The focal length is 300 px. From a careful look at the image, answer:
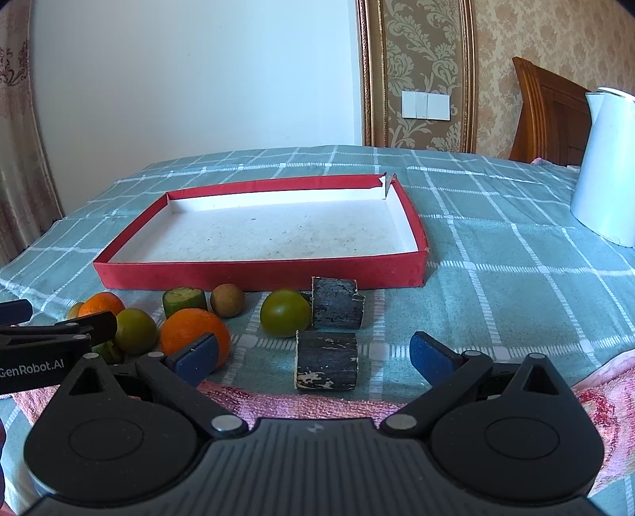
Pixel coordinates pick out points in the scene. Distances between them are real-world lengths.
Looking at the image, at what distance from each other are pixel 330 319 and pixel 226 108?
888 millimetres

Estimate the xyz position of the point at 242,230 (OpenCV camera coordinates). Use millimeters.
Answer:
(-83, -39, 334)

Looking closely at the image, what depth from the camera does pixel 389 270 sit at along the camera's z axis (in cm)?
22.5

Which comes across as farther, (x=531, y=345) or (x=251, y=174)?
(x=251, y=174)

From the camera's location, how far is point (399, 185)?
0.336 metres

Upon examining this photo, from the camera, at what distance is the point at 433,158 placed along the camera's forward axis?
0.579m

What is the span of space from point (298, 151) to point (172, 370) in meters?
0.640

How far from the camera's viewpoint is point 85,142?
79.2 cm

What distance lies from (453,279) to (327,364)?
15.4cm

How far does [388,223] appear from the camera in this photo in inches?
12.97

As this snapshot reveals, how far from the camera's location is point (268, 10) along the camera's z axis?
662 millimetres

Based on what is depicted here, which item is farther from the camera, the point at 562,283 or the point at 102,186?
the point at 102,186

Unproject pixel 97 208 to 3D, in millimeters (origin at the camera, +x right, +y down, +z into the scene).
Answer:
(-451, -116, 486)

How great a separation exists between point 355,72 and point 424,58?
0.231 meters

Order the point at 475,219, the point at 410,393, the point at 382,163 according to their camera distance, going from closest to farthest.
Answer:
the point at 410,393 < the point at 475,219 < the point at 382,163

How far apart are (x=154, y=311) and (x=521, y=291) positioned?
1.063ft

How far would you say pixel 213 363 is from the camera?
11.8 centimetres

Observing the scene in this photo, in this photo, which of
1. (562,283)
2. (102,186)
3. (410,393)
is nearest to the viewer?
(410,393)

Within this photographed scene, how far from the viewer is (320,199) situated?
0.384m

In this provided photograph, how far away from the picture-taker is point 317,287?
0.640 ft

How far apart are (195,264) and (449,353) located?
19.5cm

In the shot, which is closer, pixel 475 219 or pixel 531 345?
pixel 531 345

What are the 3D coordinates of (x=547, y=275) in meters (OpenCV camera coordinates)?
(0.236, 0.011, 0.233)
